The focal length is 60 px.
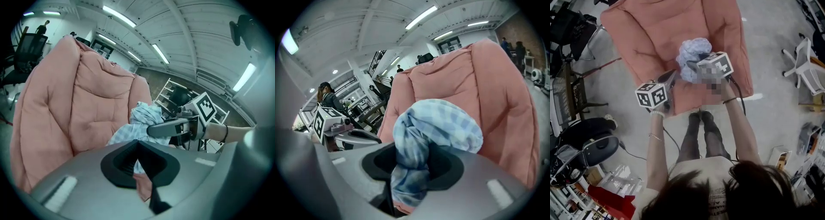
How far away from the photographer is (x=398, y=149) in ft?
0.250

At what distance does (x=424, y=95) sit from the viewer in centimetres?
37.2

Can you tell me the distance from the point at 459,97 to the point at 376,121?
1817 millimetres

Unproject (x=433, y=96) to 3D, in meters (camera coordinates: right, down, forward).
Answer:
(0.114, -0.077, 0.351)

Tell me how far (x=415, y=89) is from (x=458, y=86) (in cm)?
24.7

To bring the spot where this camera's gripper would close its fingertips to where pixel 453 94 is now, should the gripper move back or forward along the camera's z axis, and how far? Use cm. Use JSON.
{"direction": "forward", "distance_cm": 18.2}

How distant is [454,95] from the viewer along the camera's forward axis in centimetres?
28.7

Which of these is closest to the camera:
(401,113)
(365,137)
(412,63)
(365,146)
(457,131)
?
(457,131)

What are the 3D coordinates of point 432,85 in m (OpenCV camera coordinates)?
(0.106, -0.135, 0.323)

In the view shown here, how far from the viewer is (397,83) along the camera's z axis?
1.363 ft

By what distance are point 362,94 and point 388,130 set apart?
8.090 ft

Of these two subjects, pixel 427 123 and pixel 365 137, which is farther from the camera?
pixel 365 137

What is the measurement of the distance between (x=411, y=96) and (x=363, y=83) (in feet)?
7.146

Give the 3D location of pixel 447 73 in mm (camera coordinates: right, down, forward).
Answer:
(163, -173, 262)

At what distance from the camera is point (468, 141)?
0.063 meters

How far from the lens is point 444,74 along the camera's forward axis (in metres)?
0.272

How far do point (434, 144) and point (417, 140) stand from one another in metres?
0.024

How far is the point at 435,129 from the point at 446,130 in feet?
0.047

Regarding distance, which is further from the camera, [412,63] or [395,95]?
[412,63]

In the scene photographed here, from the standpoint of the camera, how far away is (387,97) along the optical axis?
2251 millimetres

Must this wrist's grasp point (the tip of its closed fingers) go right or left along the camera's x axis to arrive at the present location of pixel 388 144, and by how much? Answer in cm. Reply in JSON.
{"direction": "left", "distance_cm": 2.5}

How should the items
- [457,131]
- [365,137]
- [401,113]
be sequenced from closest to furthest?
[457,131], [365,137], [401,113]

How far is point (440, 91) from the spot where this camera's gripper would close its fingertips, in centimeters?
29.8

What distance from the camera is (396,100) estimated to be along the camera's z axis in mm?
391

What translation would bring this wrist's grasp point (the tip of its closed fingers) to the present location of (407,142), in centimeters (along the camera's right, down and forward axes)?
(0.1, -1.3, -2.9)

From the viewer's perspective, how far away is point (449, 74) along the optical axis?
0.258 m

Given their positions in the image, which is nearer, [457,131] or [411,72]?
[457,131]
